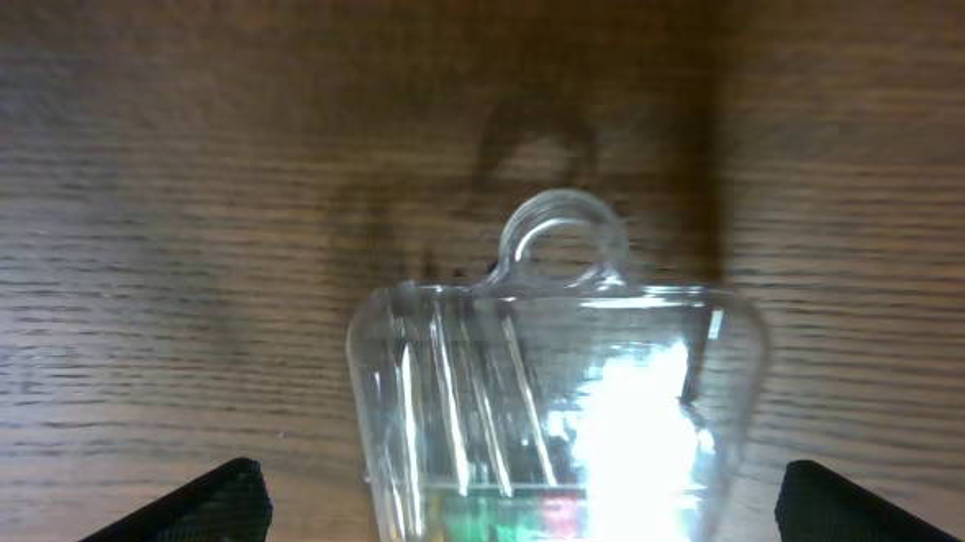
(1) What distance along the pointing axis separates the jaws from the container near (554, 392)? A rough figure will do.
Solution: 1 in
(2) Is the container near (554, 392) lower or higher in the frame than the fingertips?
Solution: higher
